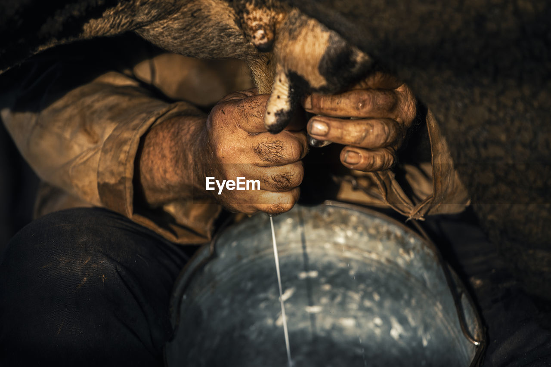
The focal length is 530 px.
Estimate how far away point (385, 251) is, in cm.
48.7
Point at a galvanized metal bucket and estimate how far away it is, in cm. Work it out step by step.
Pixel: (324, 297)
Endpoints: (174, 294), (469, 299)
Apparent size = √((469 - 174)² + (299 - 294)²) = 295 px
True size ≈ 28.0 cm
Distance = focal length × true size / apparent size = 530 × 28.0 / 295 = 50.3 cm
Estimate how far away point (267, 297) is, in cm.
51.9
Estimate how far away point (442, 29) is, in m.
0.264
